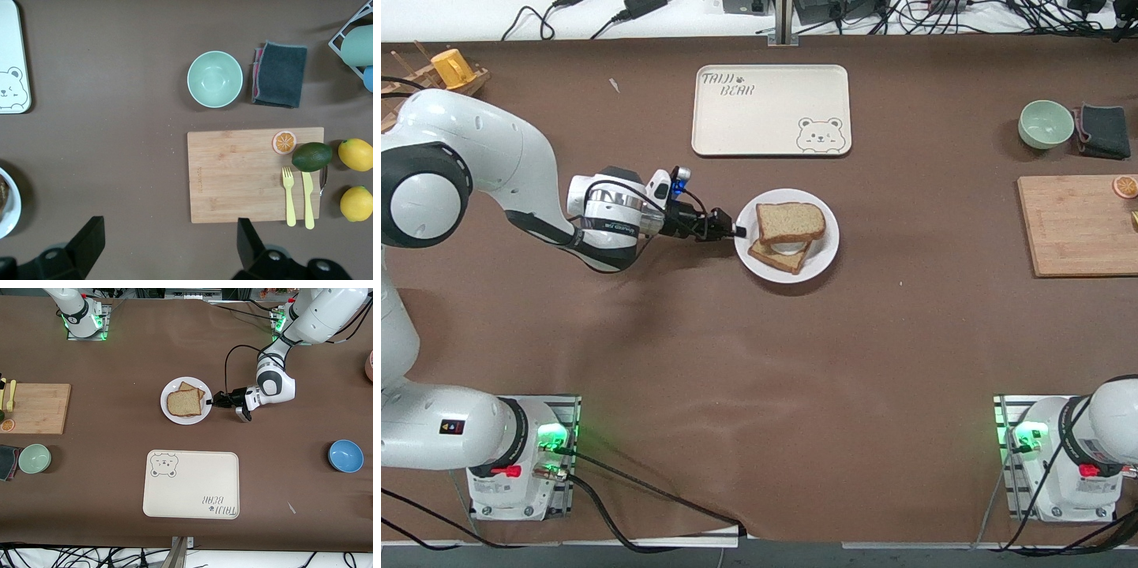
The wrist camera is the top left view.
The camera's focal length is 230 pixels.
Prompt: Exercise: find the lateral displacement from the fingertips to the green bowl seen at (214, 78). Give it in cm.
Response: Measured left/right from the fingertips, the green bowl seen at (214, 78) sits 7.6 centimetres right.

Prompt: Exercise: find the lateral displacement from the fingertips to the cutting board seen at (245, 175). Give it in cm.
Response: Measured left/right from the fingertips, the cutting board seen at (245, 175) sits 15.6 centimetres right.

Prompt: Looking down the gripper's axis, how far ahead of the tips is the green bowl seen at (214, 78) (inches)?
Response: Along the gripper's pointing direction, the green bowl seen at (214, 78) lies ahead of the fingertips by 15.0 inches.

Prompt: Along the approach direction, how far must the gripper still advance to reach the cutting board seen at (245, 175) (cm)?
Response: Along where the gripper points, the separation between its tips and the cutting board seen at (245, 175) is 38.9 centimetres.

